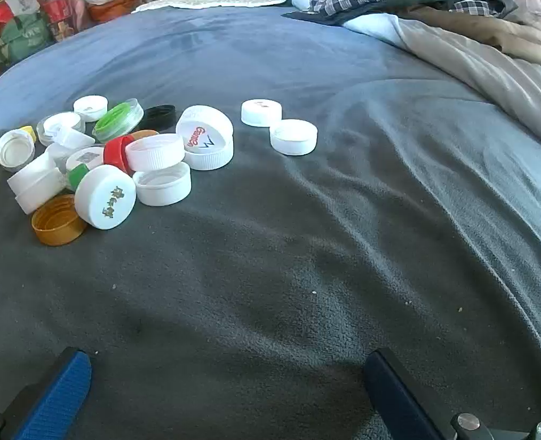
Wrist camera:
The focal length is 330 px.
What depth would a depth sensor at the camera report for the point at 464,123? No need to be exact. In this image, the depth of the point at 464,123 is roughly 28 cm.
What depth would a depth sensor at the camera report for the point at 85,273? No need to be exact. In this image, the depth of the point at 85,273 is roughly 13 cm.
What depth would a depth sensor at the camera report for the point at 320,342? No need to be exact. In this image, the depth of the point at 320,342 is roughly 11 cm.
What depth would a depth sensor at the camera report for the point at 128,179? No need to be exact. In this image, the depth of the point at 128,179 is roughly 15 cm.
What depth would a depth sensor at the camera report for the point at 87,360? No need to be exact. In this image, the depth of the point at 87,360 is roughly 9 cm.
What depth would a depth sensor at the camera report for the point at 91,78? No need to be exact. In this image, the depth of the point at 91,78 is roughly 31 cm.
What depth does the camera see the point at 347,185 at? No need to be exact. From where the picture was taken, the point at 347,185 is about 18 cm away.
